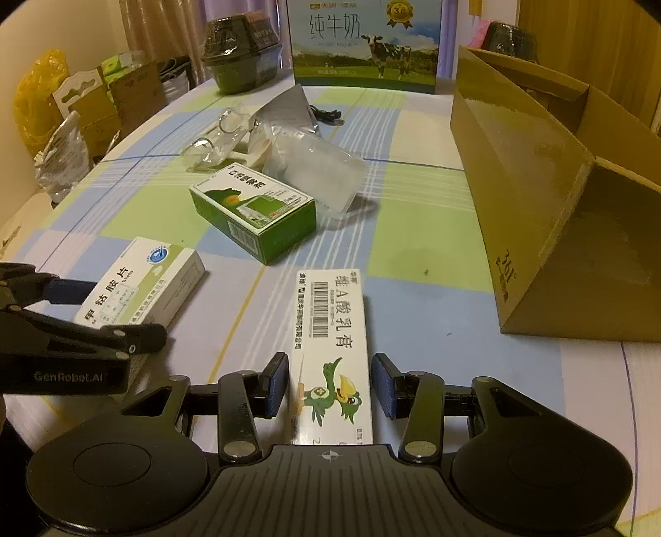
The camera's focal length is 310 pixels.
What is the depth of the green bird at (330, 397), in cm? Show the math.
Physical size ≈ 2.6 cm
Edge pixels: (297, 413), (354, 386)
Apparent size = √((354 - 297)² + (413 - 386)²) = 63 px
Distance = focal length · physical size / apparent size = 310 · 2.6 / 63 = 12.8 cm
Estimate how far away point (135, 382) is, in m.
0.169
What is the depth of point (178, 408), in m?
0.069
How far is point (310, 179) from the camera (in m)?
0.271
